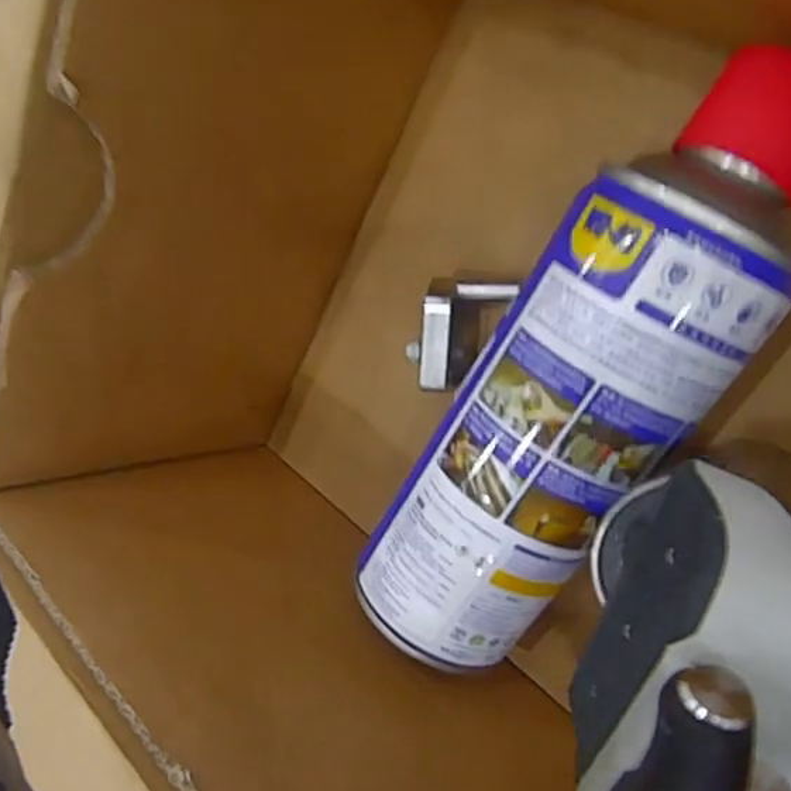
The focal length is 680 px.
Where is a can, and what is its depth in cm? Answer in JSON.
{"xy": [573, 377], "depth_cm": 18.1}
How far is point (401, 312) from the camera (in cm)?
28.7
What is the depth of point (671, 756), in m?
0.07
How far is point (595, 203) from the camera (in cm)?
17.2
